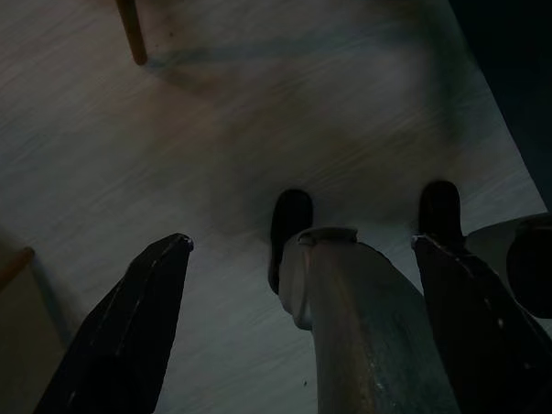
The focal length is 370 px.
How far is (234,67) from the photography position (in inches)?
24.02

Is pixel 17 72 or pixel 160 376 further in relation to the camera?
pixel 17 72

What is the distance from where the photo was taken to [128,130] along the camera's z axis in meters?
0.620

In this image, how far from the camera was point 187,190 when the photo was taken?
0.640 m

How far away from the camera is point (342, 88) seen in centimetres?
62.0

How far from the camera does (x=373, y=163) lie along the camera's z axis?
25.30 inches

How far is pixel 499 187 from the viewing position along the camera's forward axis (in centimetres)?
66.1

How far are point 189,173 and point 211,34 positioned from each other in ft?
0.758

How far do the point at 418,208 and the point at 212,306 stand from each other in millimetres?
411

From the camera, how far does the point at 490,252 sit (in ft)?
1.346

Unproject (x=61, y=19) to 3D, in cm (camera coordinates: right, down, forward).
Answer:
(-34.6, -30.2, 58.9)

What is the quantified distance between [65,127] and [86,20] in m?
0.177

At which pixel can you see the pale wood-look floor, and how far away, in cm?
(253, 107), 62.1 cm

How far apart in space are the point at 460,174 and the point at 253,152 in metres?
0.368

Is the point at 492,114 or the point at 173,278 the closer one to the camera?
the point at 173,278

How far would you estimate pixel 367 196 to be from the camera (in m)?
0.653

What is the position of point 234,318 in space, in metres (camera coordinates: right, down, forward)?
(-0.076, 0.203, 0.679)
